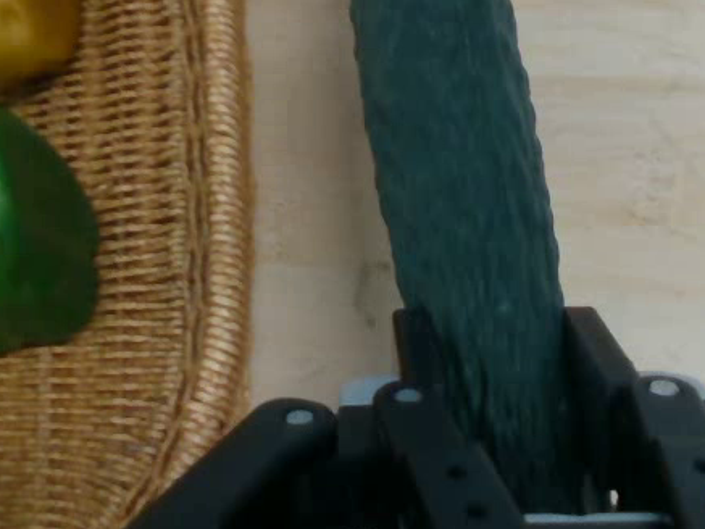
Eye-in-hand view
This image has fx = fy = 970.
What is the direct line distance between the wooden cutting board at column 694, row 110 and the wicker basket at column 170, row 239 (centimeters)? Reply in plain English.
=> Looks like 17.6cm.
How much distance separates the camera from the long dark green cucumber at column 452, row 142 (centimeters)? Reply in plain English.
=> Looks like 19.4cm.
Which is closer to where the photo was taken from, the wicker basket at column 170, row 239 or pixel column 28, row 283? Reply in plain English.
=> pixel column 28, row 283
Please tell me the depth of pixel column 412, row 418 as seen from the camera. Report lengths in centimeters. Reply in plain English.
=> Around 13.9cm.
